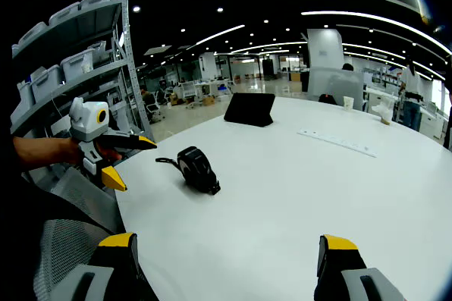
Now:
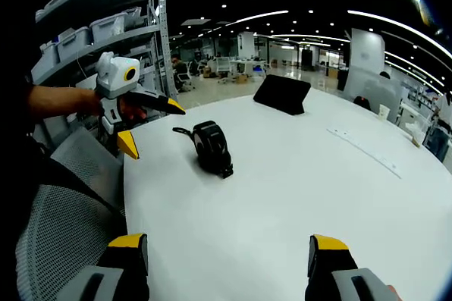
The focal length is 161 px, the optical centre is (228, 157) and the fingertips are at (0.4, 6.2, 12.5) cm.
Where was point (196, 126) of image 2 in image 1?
[179, 153]
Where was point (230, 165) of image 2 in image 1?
[217, 182]
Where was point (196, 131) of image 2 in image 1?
[180, 157]
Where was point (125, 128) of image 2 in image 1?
[108, 164]
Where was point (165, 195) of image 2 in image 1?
[162, 218]
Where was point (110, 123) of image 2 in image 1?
[92, 163]
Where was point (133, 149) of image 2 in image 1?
[120, 182]
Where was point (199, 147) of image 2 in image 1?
[186, 171]
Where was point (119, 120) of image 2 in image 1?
[100, 158]
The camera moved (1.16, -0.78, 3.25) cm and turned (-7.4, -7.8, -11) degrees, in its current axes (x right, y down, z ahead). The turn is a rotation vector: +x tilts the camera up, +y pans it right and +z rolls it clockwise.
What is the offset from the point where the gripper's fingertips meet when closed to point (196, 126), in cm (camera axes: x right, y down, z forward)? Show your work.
Match in image 1: (179, 153)
Lens distortion: small
With the camera's turn undone = (179, 153) rotated by (7.4, 7.8, 11) degrees = (205, 125)
Disparity in x = 205 − 196 = 9 px, too small to triangulate
Depth by eye ≈ 30.8 cm
Right of the camera ≈ -6.4 cm
Down from the camera ≈ -6.2 cm
From the fingertips = (right, down, depth) − fingertips = (-6.4, -6.2, 30.8) − (0.4, 6.2, 12.5) = (-6.8, -12.4, 18.3) cm
Between the fingers? no
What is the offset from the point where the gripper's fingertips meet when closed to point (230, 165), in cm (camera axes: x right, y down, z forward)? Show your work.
Match in image 1: (217, 182)
Lens distortion: small
With the camera's turn undone = (217, 182) rotated by (7.4, 7.8, 11) degrees = (236, 161)
Disparity in x = 236 − 230 = 6 px, too small to triangulate
Depth by eye ≈ 30.4 cm
Right of the camera = (x − centre x) × depth / focal length = (230 − 228) × 30.4 / 161 = 0.4 cm
Down from the camera = (y − centre y) × depth / focal length = (165 − 157) × 30.4 / 161 = 1.5 cm
From the fingertips = (right, down, depth) − fingertips = (0.4, 1.5, 30.4) − (0.4, 6.2, 12.5) = (0.0, -4.7, 17.9) cm
Between the fingers? no
